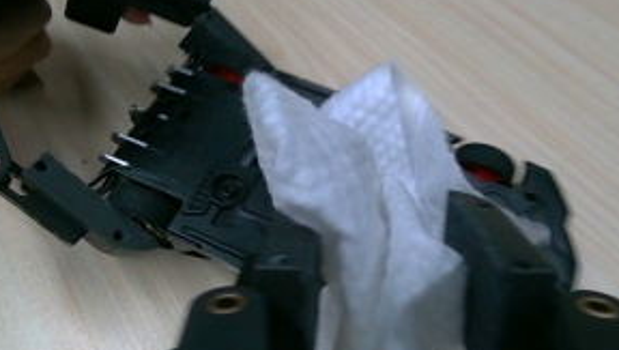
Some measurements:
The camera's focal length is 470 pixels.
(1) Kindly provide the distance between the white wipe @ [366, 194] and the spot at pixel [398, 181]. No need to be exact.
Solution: 10 millimetres
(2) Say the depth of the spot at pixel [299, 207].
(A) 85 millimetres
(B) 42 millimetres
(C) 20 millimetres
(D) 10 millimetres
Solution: A
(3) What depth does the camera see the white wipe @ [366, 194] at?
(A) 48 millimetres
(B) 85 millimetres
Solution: B
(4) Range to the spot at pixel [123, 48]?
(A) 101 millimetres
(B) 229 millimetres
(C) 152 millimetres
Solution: B
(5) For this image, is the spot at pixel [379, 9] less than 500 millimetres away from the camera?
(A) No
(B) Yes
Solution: B
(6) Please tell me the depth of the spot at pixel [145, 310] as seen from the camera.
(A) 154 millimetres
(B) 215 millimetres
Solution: A
